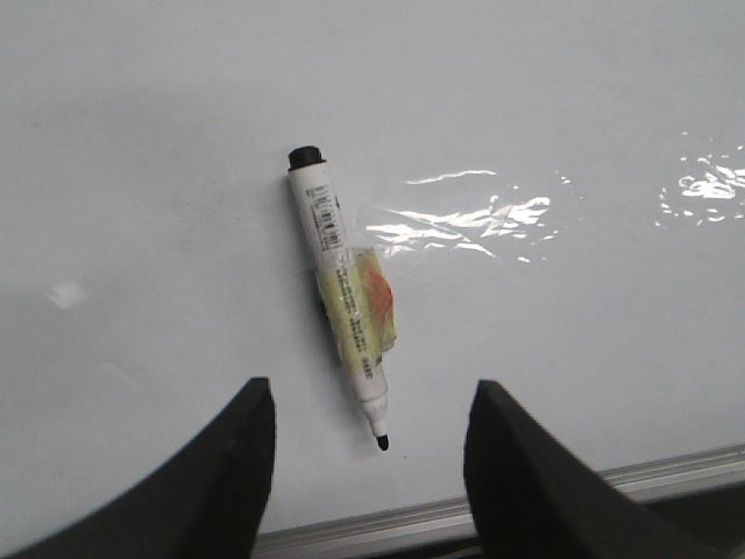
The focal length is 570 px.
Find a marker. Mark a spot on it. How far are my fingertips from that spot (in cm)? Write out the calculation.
Where the fingertips would meet: pixel (371, 419), depth ≈ 11.6 cm
Marker: pixel (340, 278), depth ≈ 22.6 cm
Forward = object depth − fingertip depth = 22.6 − 11.6 = 11.0 cm
Right of the fingertips ≈ -1.3 cm
Down from the fingertips ≈ -2.4 cm
Distance = √(forward² + right² + down²) = √(11.0² + (-1.3)² + (-2.4)²) = 11.3 cm
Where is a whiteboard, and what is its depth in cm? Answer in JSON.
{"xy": [537, 157], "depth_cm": 25.0}
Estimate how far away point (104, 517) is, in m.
0.067
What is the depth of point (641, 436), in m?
0.275
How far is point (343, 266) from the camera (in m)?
0.226
